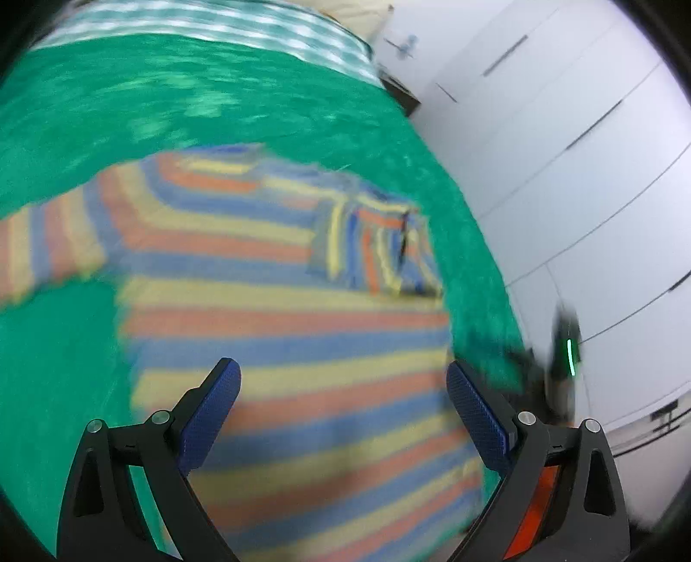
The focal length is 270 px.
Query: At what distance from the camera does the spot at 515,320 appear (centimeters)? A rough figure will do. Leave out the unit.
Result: 51
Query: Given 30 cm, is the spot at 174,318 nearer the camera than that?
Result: yes
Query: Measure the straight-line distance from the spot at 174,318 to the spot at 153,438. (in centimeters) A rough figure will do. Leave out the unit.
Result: 17
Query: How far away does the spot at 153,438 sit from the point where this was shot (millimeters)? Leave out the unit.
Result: 54
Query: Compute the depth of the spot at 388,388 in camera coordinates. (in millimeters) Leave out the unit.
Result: 281
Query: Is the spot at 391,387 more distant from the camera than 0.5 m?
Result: no
